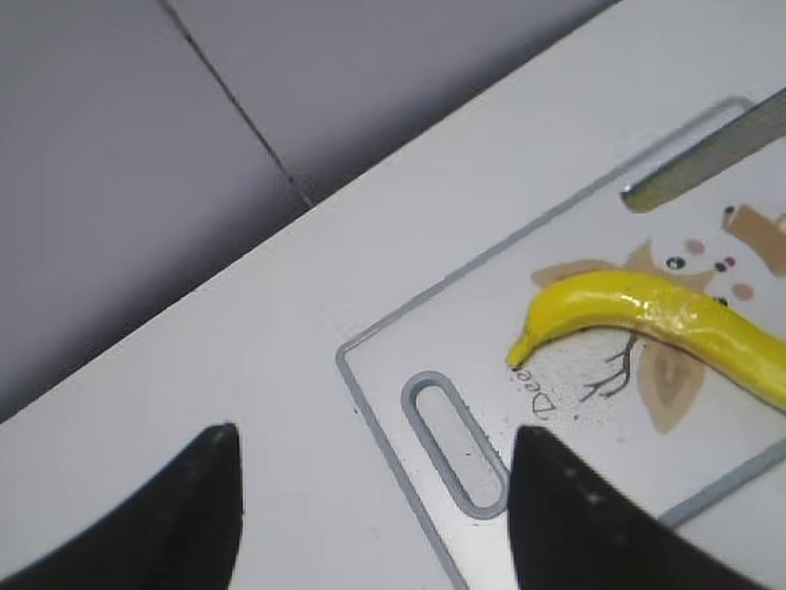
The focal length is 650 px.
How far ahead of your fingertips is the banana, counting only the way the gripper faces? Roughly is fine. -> 288 mm
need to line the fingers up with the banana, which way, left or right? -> right
